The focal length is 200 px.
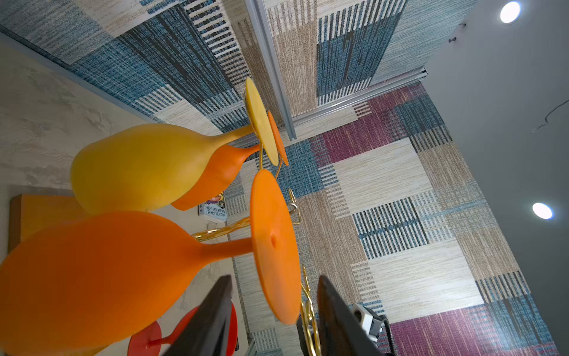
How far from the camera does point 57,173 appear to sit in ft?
1.03

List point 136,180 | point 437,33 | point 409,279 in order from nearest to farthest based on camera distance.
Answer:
point 136,180
point 437,33
point 409,279

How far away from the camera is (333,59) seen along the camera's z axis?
1.946 feet

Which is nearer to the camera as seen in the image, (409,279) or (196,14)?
(196,14)

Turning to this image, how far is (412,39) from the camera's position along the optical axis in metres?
0.60

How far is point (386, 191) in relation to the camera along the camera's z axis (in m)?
0.76

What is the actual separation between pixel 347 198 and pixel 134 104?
0.75 meters

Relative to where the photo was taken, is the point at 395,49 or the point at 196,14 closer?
the point at 196,14

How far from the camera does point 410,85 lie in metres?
0.82

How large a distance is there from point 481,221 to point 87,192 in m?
1.00

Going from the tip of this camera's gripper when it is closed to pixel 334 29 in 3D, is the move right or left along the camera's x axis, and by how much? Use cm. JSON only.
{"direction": "right", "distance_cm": 14.6}

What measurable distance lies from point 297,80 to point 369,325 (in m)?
0.61

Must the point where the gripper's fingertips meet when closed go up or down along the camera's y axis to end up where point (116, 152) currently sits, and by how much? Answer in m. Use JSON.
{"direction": "up", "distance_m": 0.066}

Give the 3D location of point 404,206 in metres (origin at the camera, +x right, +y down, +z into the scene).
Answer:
(0.475, 0.115, 0.732)

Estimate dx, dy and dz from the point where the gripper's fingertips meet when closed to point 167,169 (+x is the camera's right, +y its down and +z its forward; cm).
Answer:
(-9.3, -5.3, 7.7)

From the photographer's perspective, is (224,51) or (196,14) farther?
(224,51)

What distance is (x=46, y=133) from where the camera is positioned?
0.31 metres

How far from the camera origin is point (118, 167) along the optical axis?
6.52 inches

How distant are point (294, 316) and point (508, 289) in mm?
943

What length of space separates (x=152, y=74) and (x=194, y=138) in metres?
0.40

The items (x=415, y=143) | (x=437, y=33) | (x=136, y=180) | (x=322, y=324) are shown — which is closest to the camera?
(x=322, y=324)

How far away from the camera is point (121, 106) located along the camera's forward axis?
1.595 ft

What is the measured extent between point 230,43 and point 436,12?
542 mm

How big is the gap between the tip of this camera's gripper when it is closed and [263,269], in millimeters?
23

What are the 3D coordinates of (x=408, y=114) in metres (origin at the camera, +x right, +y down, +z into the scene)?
(0.531, -0.218, 0.794)

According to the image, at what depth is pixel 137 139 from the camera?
0.573 ft

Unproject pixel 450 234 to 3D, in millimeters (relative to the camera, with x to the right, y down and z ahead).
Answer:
(602, 199, 685)
